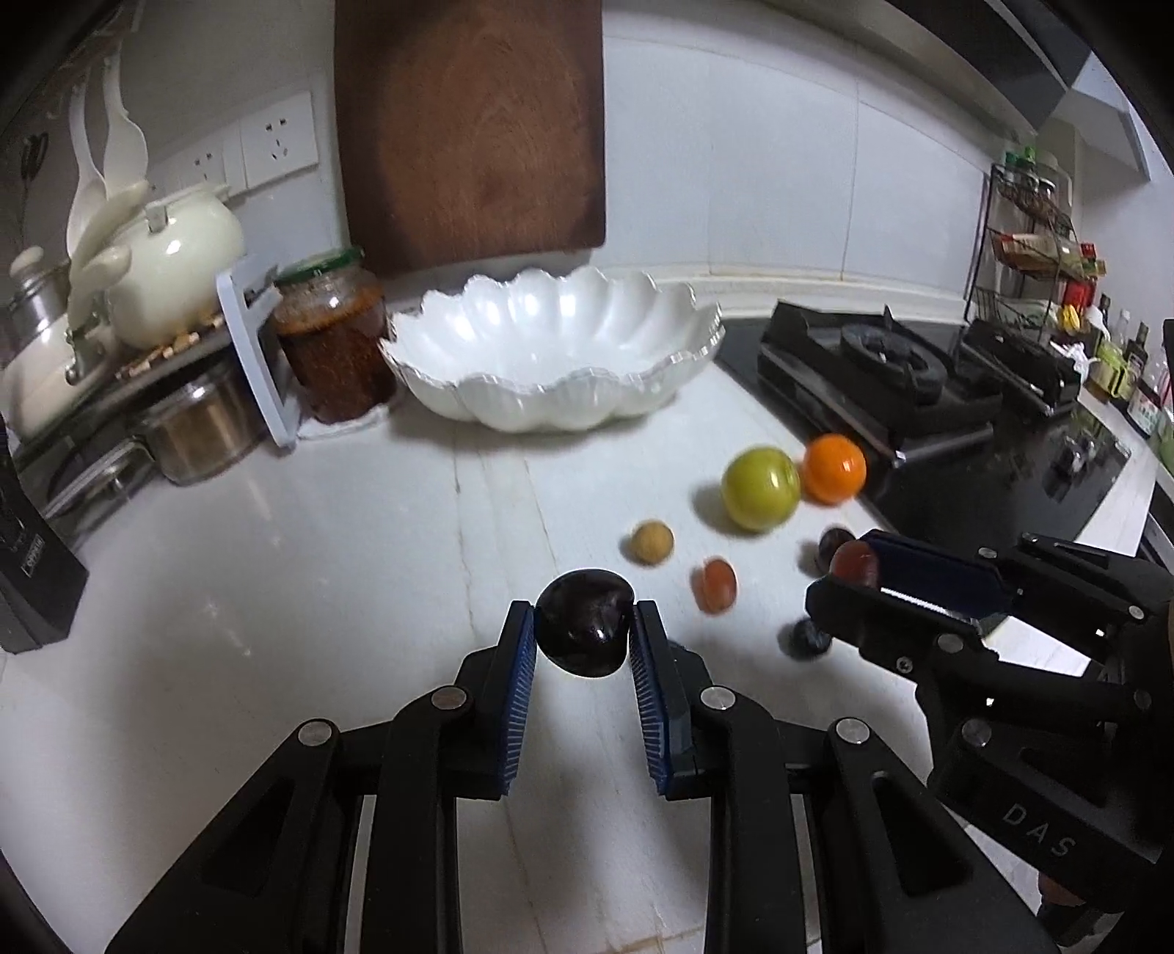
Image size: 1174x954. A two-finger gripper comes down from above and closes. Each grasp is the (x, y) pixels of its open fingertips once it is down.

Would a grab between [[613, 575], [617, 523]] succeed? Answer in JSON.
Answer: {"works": false, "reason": "slips"}

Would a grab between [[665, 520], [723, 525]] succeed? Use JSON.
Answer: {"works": false, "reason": "misses"}

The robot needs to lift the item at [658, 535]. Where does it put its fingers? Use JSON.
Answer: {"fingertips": [[640, 593], [650, 514]]}

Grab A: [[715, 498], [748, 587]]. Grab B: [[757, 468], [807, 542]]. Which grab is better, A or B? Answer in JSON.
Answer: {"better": "B", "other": "finger_hits_object"}

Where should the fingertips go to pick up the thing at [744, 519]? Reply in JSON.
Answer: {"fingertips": [[698, 480], [814, 534]]}

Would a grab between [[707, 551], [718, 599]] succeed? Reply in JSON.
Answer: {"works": false, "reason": "finger_hits_object"}

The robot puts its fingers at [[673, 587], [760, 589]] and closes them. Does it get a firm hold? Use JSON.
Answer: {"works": true}

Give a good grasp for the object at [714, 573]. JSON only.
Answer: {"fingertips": [[681, 592], [752, 589]]}

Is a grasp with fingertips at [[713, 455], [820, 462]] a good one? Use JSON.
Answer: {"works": false, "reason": "finger_hits_object"}

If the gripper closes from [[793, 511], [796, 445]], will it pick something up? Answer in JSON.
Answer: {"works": false, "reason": "slips"}

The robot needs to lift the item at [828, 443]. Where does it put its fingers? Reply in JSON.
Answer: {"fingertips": [[784, 452], [877, 514]]}

